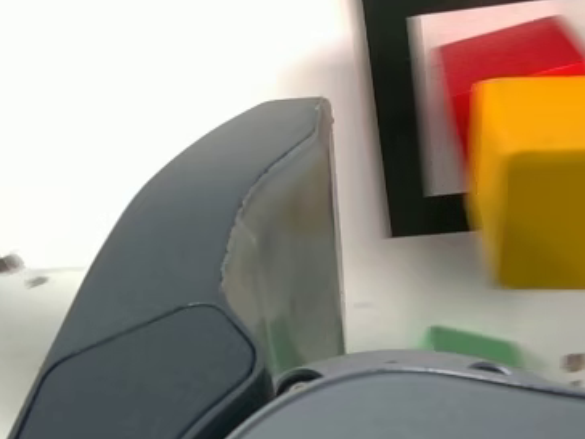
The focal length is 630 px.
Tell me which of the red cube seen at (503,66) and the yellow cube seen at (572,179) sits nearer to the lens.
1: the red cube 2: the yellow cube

2

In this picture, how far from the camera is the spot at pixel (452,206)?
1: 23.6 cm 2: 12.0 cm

1

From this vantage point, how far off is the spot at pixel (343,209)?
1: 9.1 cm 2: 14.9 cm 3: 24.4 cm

3

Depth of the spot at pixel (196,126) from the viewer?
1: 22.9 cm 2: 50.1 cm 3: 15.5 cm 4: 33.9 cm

1

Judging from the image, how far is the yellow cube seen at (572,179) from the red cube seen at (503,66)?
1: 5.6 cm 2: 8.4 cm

1

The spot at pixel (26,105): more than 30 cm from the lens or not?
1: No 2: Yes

1

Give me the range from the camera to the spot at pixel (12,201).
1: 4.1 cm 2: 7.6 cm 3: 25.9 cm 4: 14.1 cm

3

